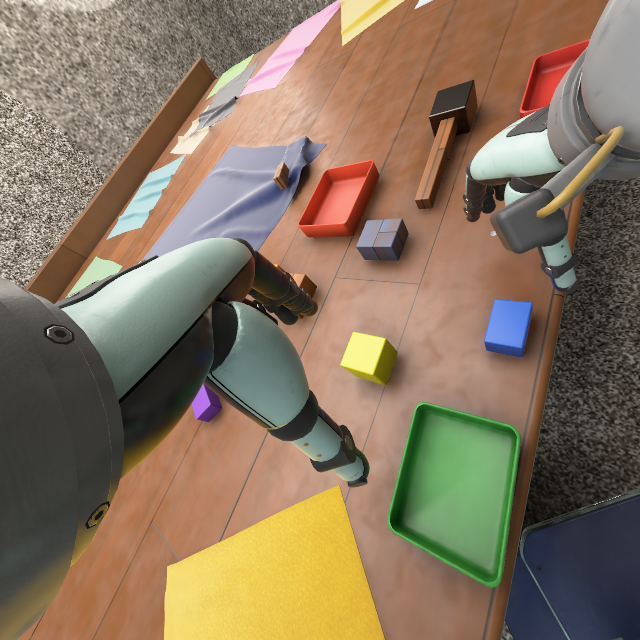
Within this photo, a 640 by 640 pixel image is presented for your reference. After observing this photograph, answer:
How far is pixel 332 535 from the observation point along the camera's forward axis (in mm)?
309

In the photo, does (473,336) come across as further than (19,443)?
Yes

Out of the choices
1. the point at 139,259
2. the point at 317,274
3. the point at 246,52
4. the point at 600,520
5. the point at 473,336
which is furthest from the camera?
the point at 246,52

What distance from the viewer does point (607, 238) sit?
3.185 ft

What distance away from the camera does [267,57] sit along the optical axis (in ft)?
4.25

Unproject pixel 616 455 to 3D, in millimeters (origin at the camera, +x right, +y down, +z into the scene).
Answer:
(748, 342, 744)

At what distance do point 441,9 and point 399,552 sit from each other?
41.41 inches

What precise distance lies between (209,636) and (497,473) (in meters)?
0.36

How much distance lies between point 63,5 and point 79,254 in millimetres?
1399

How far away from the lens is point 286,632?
0.954 feet

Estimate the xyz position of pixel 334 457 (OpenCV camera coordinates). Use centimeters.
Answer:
(0.6, 6.0, 12.8)

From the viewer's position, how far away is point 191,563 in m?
0.38

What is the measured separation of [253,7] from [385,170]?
253.7 centimetres

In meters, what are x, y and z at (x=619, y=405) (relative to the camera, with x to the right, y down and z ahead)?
(0.793, 0.226, 0.781)

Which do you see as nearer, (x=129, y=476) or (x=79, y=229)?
(x=129, y=476)

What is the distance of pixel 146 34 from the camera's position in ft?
6.03

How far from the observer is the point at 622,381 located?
0.80 metres

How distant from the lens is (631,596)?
1.716 ft

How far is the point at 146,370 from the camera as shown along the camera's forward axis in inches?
2.35

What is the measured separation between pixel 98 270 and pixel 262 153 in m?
0.83

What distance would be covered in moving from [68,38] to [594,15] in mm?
2338

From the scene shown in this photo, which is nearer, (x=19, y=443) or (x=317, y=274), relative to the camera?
(x=19, y=443)

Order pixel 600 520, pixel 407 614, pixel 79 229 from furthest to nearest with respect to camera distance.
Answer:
pixel 79 229
pixel 600 520
pixel 407 614
